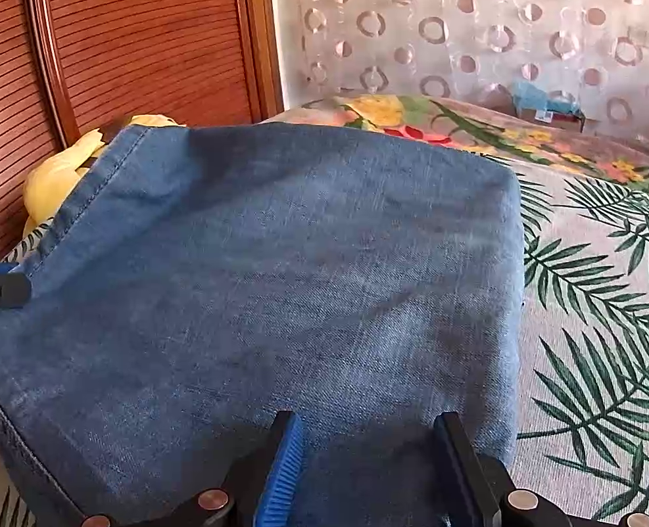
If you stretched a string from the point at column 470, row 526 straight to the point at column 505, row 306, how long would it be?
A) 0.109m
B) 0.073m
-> A) 0.109m
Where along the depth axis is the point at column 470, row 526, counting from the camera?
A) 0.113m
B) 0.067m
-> B) 0.067m
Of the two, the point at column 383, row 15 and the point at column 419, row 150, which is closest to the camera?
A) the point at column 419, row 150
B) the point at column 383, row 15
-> A) the point at column 419, row 150
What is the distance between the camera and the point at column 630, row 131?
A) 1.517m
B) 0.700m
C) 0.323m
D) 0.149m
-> A) 1.517m
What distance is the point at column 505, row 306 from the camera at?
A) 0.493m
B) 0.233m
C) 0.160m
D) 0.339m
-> C) 0.160m
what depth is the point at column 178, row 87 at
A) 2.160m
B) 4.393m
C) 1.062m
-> C) 1.062m
